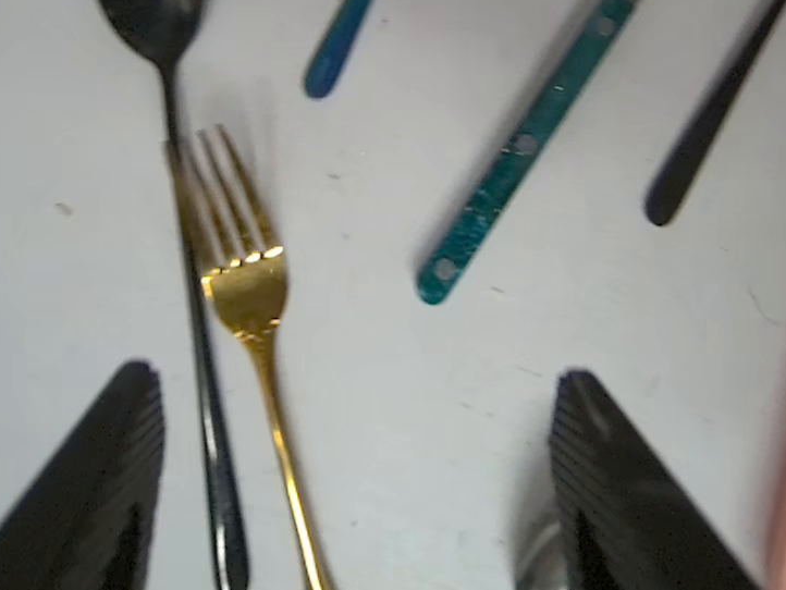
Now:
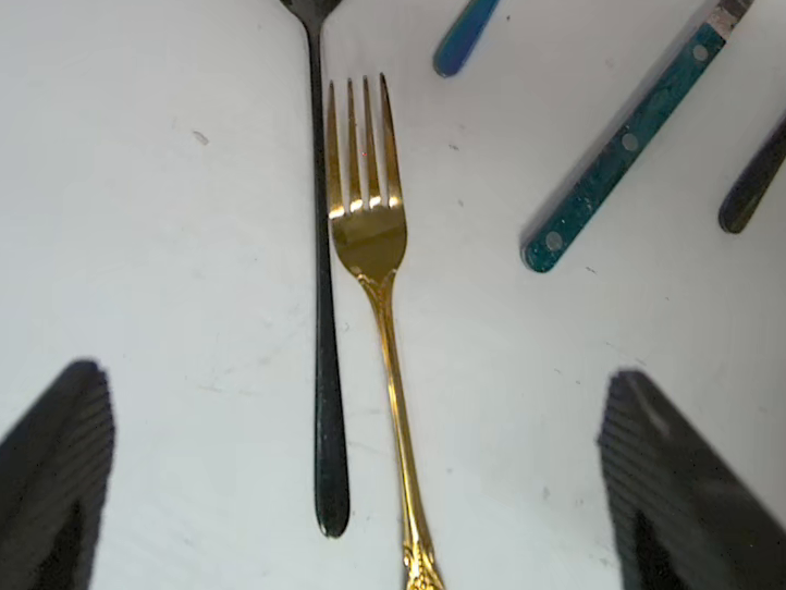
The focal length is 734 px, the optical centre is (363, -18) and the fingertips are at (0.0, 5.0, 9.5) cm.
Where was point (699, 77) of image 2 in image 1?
[605, 55]
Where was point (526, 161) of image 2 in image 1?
[414, 179]
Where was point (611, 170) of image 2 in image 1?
[505, 180]
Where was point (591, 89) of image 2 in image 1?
[482, 86]
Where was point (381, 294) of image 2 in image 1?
[263, 349]
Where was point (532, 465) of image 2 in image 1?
[442, 509]
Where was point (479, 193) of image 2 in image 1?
[365, 222]
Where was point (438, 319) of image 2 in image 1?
[329, 366]
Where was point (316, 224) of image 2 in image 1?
[188, 284]
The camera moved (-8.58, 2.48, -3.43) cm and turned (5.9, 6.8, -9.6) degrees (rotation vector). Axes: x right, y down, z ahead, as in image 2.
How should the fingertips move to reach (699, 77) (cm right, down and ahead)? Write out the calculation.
Match in image 1: (605, 55)
Lens distortion: small
With the camera's turn undone = (605, 55) rotated by (-5.9, -6.8, 9.6) degrees = (494, 161)
Shift in x = 494 - 699 = -205 px
Pixels from centre = 494 - 363 = 131 px
Depth = (focal length * move right - pixels from centre * move ahead) / shift = (734 * (-8.58) - 131 * (-3.43)) / (-205) = (-6297.72 - (-449.33)) / (-205) = -5848.39 / (-205) = 28.5 cm
Right of the camera: about 13.1 cm
Down from the camera: about 3.5 cm
Offset = (right, down, depth) - fingertips = (13.1, 3.5, 28.5) - (0.0, 5.0, 9.5) = (13.1, -1.5, 19.0) cm
Would the fingertips close on that exact spot? no
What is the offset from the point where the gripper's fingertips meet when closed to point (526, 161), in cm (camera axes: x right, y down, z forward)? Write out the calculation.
Match in image 1: (414, 179)
Lens distortion: small
With the camera's turn undone = (414, 179) rotated by (-5.9, -6.8, 9.6) degrees = (286, 261)
Shift in x = 286 - 526 = -240 px
Pixels from centre = 286 - 363 = -77 px
Depth = (focal length * move right - pixels from centre * move ahead) / shift = (734 * (-8.58) - (-77) * (-3.43)) / (-240) = (-6297.72 - 264.11) / (-240) = -6561.83 / (-240) = 27.3 cm
Right of the camera: about 6.1 cm
Down from the camera: about 6.3 cm
Offset = (right, down, depth) - fingertips = (6.1, 6.3, 27.3) - (0.0, 5.0, 9.5) = (6.1, 1.3, 17.8) cm
Would the fingertips close on that exact spot? no
